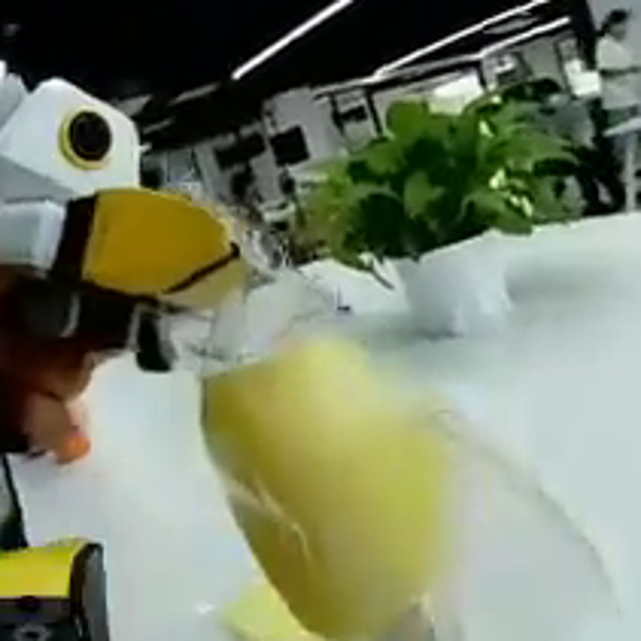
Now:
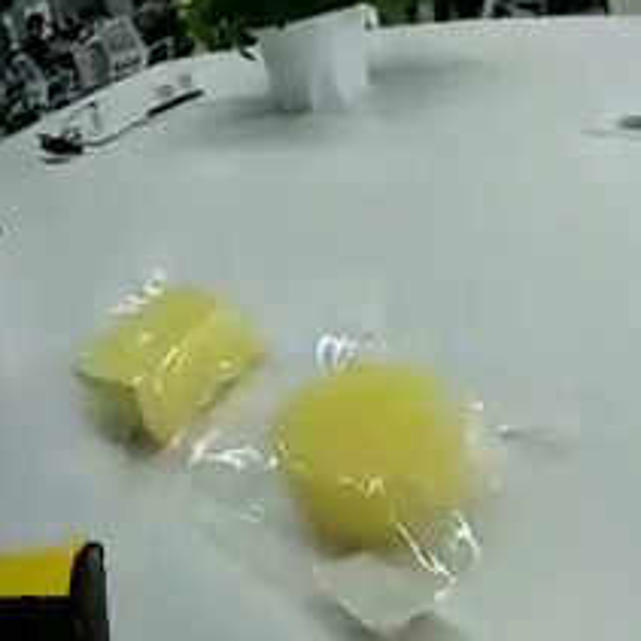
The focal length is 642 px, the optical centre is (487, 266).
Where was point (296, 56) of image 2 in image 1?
[435, 284]
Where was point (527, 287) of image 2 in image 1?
out of view
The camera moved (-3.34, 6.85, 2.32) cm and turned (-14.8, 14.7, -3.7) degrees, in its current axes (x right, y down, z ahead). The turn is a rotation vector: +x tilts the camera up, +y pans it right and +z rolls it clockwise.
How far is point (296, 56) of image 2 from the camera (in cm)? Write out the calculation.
Same point in image 1: (435, 284)
Lens distortion: too large to triangulate
Depth by eye ≈ 77.2 cm
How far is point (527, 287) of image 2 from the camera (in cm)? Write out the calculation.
Same point in image 1: out of view, so can't triangulate
Depth by eye ≈ 39.1 cm
